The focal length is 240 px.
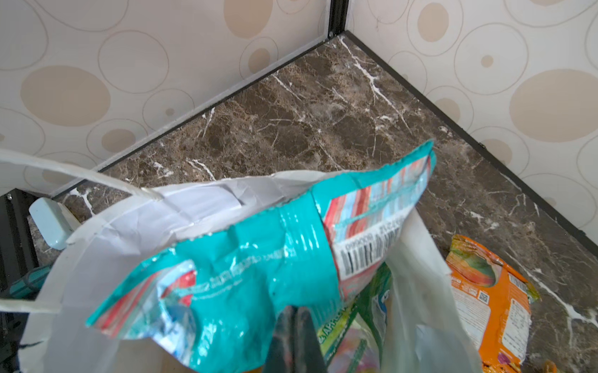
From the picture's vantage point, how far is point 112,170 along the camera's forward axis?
430mm

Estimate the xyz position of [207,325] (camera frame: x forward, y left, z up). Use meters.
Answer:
(0.083, 0.032, -0.046)

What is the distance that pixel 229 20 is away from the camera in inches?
17.42

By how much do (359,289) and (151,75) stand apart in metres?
0.493

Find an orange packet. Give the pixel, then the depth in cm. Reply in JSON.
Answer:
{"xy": [489, 297], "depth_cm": 30.9}

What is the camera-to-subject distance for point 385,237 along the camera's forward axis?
92 millimetres

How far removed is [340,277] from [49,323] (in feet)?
0.459

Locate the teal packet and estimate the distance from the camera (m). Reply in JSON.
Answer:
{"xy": [248, 271], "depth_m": 0.083}

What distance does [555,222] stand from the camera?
387 millimetres

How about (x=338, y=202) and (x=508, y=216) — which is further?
(x=508, y=216)

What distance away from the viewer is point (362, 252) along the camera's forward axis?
0.294 ft

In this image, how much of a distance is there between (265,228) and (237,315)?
0.100 feet

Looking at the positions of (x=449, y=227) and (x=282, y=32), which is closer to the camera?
(x=449, y=227)

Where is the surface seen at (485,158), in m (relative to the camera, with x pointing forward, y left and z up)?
(0.443, -0.340, 0.049)

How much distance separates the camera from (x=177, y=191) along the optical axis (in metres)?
0.138

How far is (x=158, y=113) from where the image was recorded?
488 millimetres

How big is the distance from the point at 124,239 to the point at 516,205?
1.731ft

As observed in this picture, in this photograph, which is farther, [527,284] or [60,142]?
[60,142]

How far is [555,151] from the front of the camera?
1.244ft
